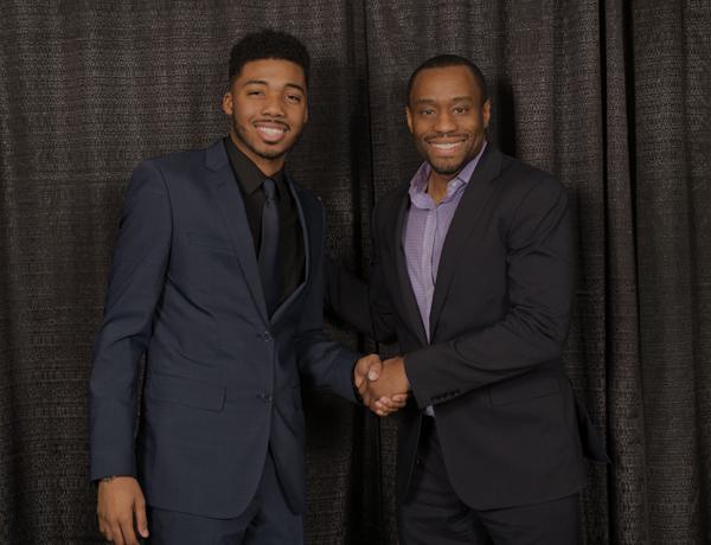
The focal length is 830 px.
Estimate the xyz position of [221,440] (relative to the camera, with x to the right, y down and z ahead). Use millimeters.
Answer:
(-281, 351, 1735)

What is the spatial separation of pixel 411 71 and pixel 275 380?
957 mm

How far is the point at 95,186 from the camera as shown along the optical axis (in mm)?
2271

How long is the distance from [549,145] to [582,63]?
230 millimetres

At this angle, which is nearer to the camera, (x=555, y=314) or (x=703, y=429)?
(x=555, y=314)

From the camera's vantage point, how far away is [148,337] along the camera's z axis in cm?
176

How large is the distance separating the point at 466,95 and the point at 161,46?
2.85ft

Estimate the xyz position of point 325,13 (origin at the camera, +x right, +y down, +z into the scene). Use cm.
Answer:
(-8, -71, 228)

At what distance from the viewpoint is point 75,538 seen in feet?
7.59

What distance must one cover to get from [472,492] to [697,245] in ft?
3.12

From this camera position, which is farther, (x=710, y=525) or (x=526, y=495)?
(x=710, y=525)

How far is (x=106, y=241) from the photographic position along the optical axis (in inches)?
90.0

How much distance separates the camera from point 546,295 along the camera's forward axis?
1.84 metres

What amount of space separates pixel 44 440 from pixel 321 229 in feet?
3.24

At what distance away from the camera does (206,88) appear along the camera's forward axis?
2.28 meters

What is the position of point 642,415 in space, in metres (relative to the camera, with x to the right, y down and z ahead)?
(0.76, 0.38, 2.18)

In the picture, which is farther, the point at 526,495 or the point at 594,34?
the point at 594,34

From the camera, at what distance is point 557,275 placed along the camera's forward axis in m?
1.86

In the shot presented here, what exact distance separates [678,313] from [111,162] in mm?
1577

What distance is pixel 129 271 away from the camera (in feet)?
5.61

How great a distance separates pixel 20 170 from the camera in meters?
2.26
